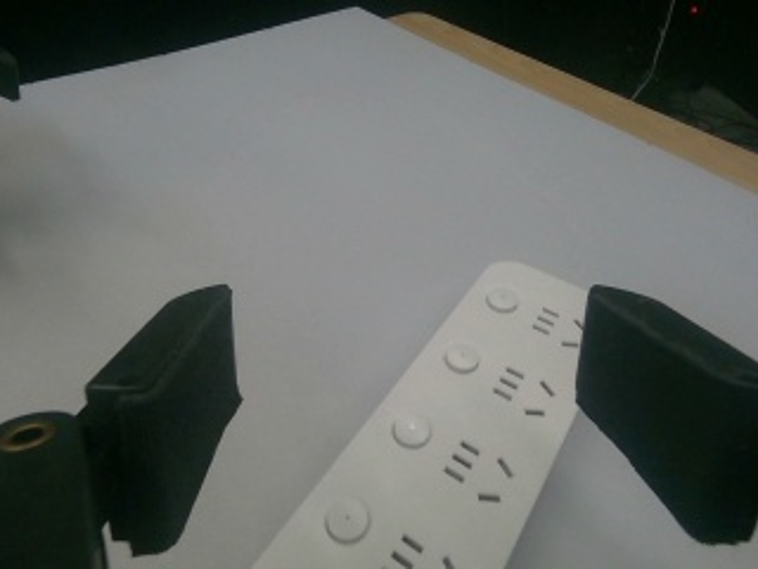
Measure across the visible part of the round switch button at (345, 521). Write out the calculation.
True size ~ 1.4 cm
Edges: (325, 521), (368, 521)
Apparent size = 368 - 325 = 43 px
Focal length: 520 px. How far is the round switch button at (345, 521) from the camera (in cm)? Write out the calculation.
Depth = focal length * true size / apparent size = 520 * 1.4 / 43 = 16.9 cm
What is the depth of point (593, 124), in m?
0.433
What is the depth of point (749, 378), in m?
0.065
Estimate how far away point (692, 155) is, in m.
0.402
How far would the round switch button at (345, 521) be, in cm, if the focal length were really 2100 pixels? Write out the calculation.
Depth = focal length * true size / apparent size = 2100 * 1.4 / 43 = 68.4 cm
